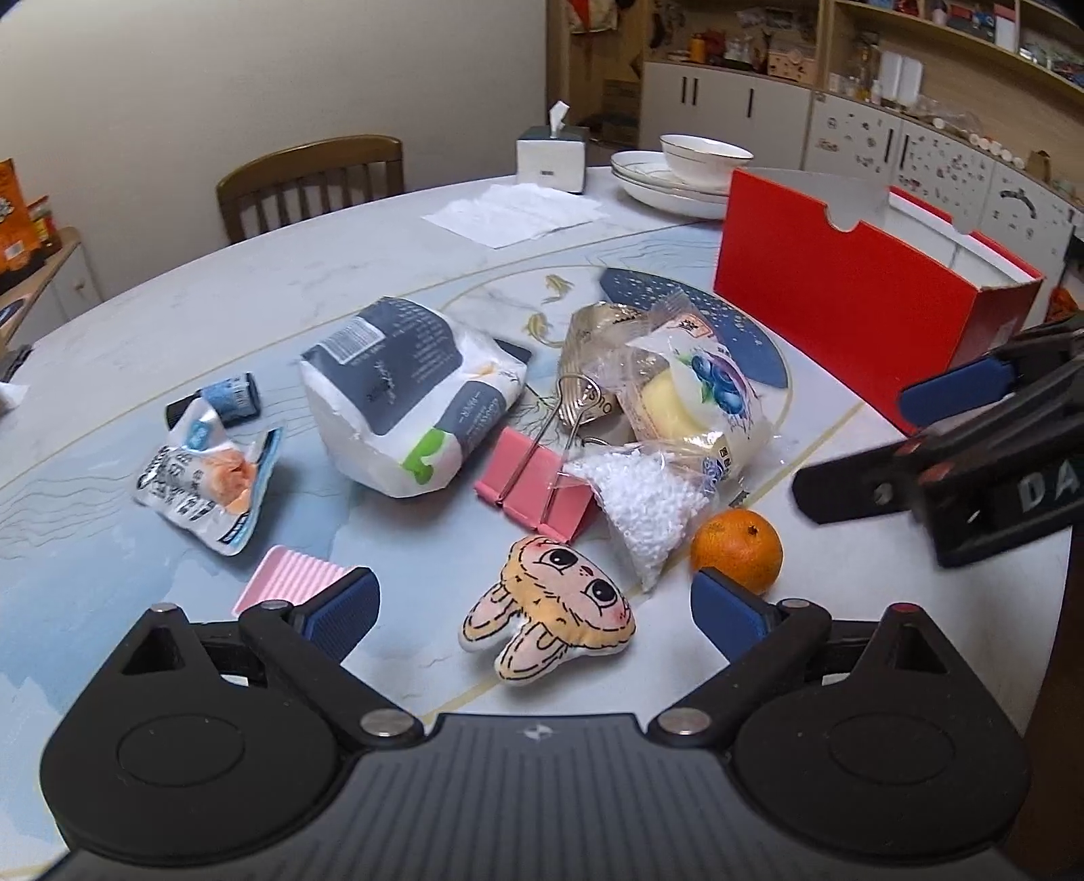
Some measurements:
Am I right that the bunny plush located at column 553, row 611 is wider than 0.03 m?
yes
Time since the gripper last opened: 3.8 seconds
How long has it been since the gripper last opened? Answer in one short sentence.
It has been 3.8 seconds since the gripper last opened.
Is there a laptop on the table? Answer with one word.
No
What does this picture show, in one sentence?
A robot gripper reaches over a round table scattered with packaged snacks, small household items and a red box, with a chair and cabinets in the background.
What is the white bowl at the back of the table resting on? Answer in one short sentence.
The white bowl is resting on stacked plates.
